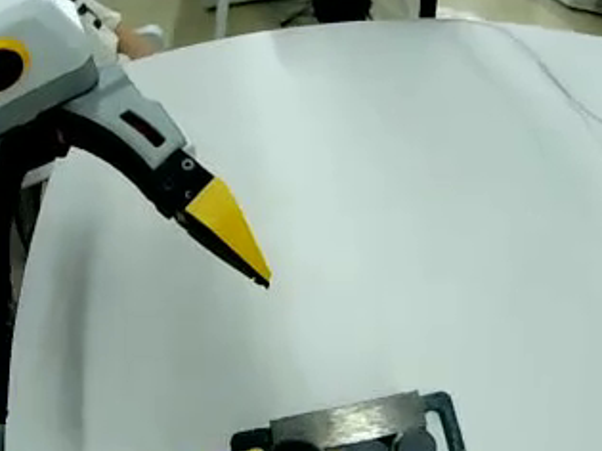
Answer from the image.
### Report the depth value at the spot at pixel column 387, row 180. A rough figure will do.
I'd estimate 34 centimeters.

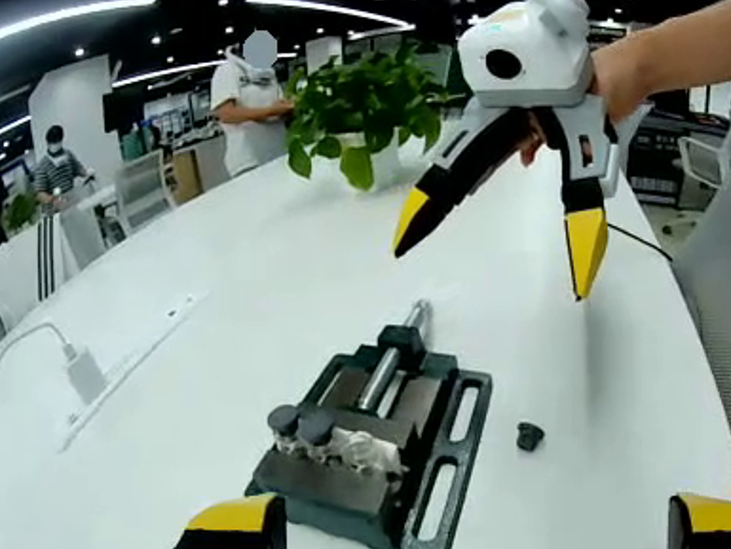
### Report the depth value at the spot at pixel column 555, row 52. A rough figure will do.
I'd estimate 19 centimeters.

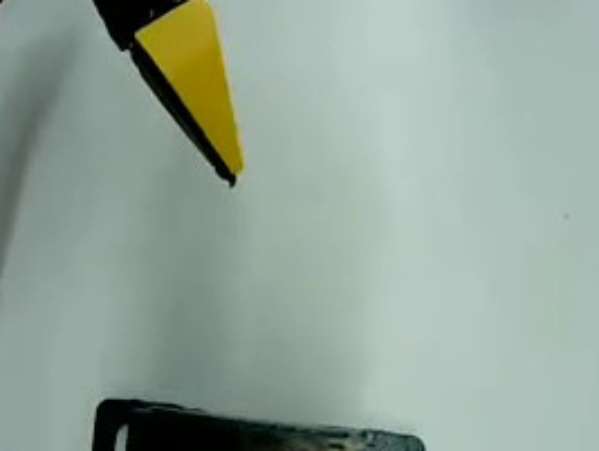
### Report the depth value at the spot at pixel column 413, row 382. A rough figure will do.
I'd estimate 19 centimeters.

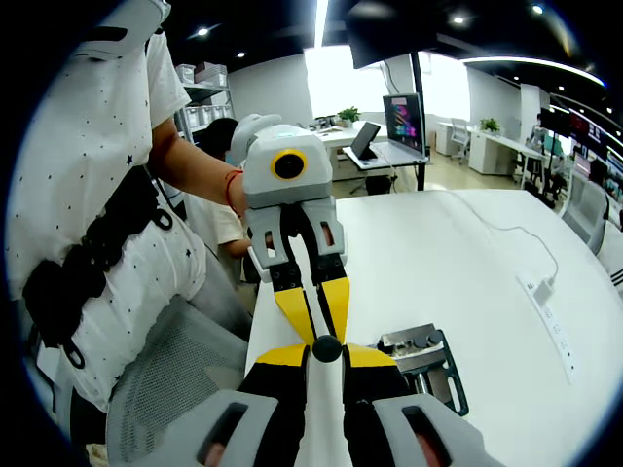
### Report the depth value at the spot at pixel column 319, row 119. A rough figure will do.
I'd estimate 320 centimeters.

